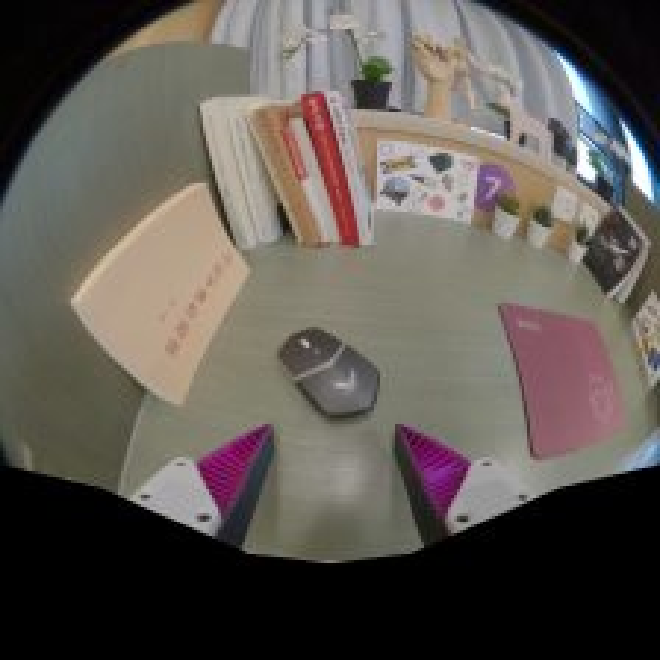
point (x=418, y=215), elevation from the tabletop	0.0 cm
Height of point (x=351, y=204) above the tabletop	7.3 cm
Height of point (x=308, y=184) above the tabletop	10.5 cm
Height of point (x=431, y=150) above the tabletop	14.0 cm
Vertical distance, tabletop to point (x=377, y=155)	11.5 cm
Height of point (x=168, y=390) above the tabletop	1.8 cm
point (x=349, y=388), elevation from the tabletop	2.6 cm
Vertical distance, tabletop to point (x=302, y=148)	16.0 cm
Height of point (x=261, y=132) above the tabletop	19.2 cm
